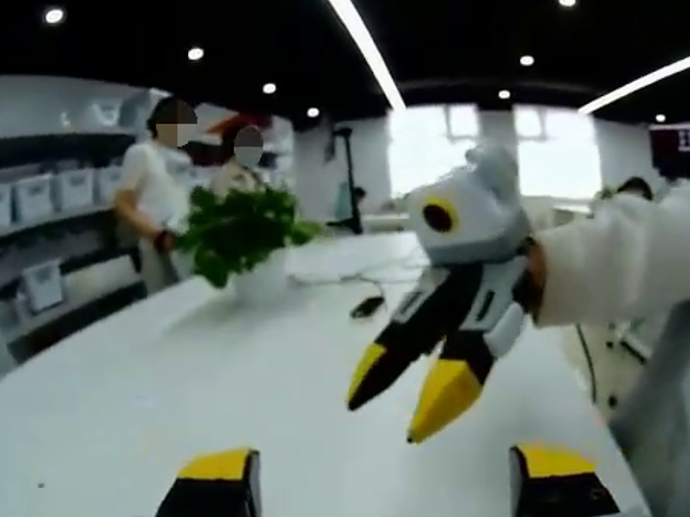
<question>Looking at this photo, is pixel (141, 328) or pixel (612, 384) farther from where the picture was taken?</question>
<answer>Comparing pixel (612, 384) and pixel (141, 328), the more distant object is pixel (612, 384).</answer>
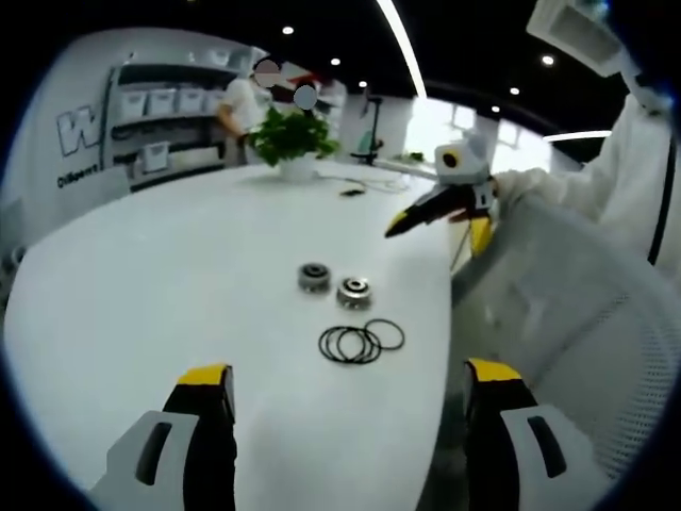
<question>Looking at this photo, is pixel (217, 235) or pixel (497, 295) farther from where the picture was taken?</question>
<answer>Comparing pixel (497, 295) and pixel (217, 235), the more distant object is pixel (217, 235).</answer>
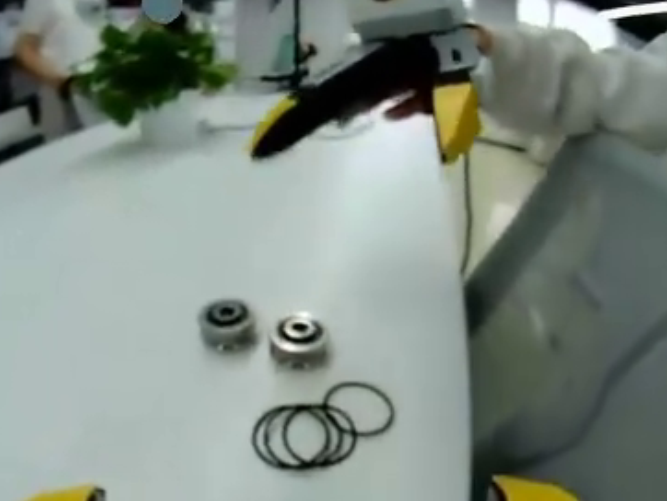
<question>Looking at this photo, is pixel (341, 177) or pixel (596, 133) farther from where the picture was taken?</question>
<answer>Comparing pixel (596, 133) and pixel (341, 177), the more distant object is pixel (341, 177).</answer>
